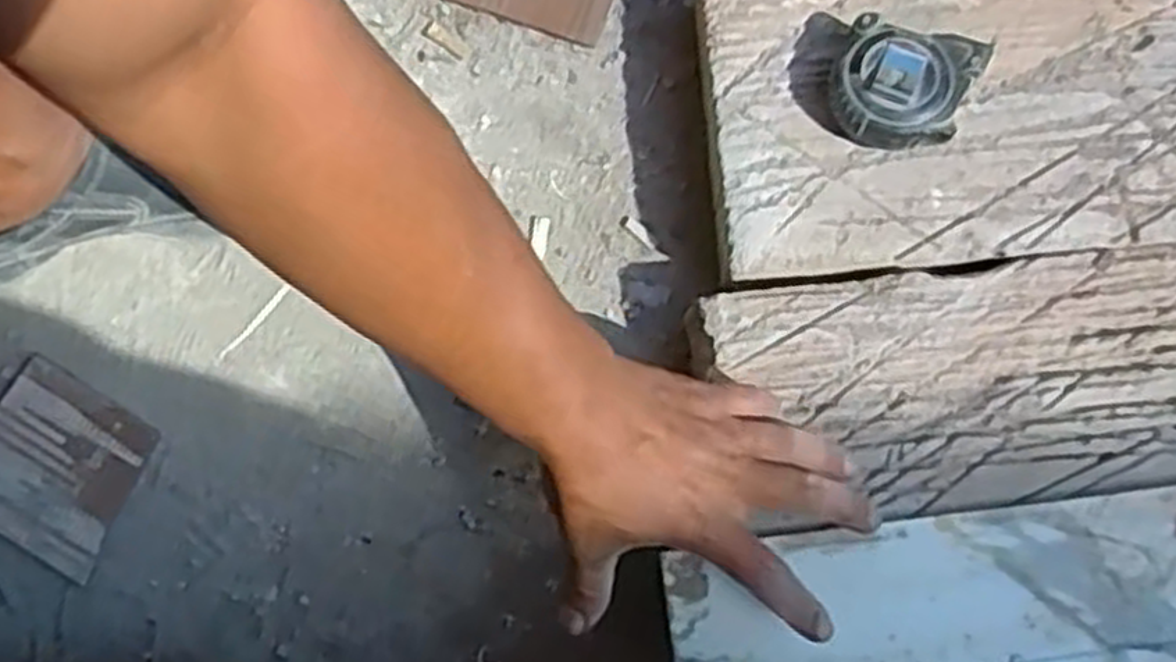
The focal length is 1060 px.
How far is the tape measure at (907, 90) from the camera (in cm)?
60.4
